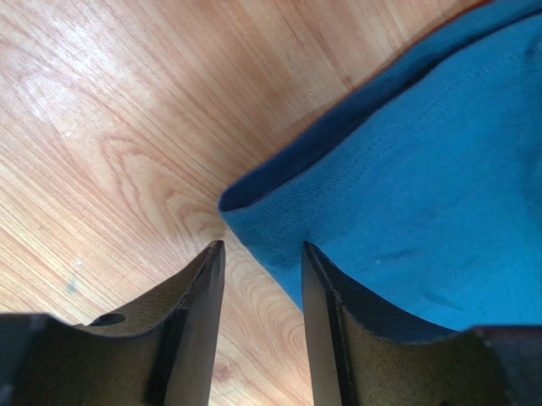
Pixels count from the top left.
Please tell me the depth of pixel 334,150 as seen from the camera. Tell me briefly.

Roughly 148 mm from the viewpoint.

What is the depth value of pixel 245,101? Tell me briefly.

The depth is 136 mm.

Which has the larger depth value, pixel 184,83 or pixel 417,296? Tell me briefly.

pixel 417,296

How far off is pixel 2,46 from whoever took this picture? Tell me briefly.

Estimated at 114 mm.

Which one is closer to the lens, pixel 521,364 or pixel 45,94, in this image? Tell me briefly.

pixel 521,364

